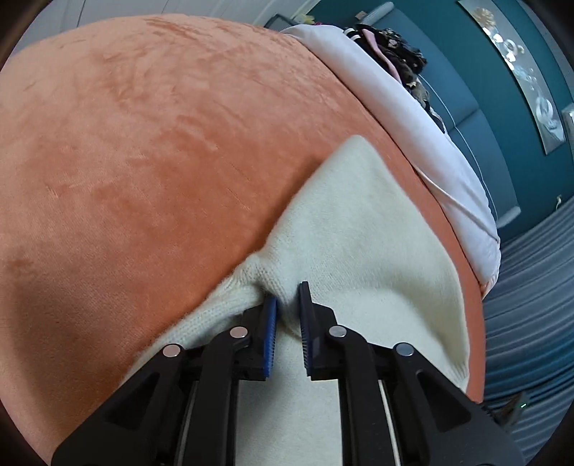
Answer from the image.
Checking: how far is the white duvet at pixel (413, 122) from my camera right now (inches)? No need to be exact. 21 inches
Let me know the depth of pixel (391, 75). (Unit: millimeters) 538 millimeters
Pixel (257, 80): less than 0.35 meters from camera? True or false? true
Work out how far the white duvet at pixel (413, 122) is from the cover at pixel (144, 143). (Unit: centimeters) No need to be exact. 71 centimeters
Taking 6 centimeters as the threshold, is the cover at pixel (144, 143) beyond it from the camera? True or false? true
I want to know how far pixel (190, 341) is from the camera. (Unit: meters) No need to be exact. 0.08 meters
